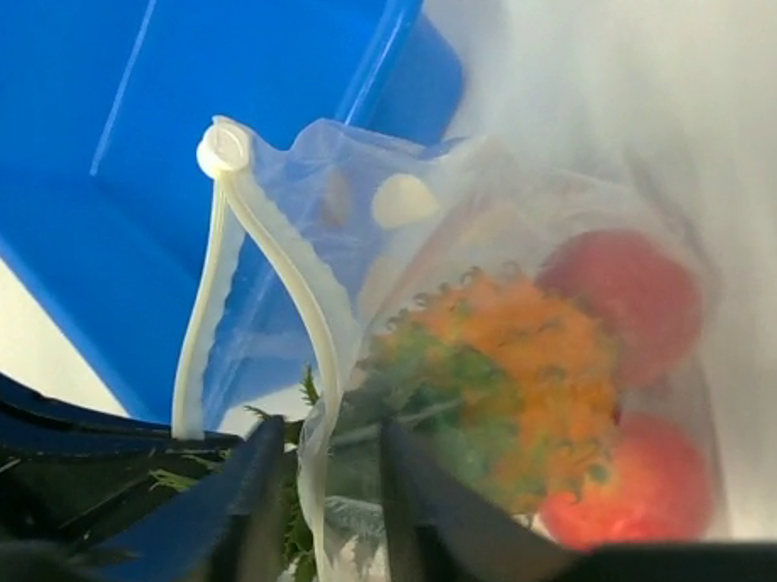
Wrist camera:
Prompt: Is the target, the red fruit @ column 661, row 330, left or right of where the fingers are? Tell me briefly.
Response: Looks like right.

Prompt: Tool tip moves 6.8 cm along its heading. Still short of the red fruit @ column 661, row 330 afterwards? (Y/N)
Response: Y.

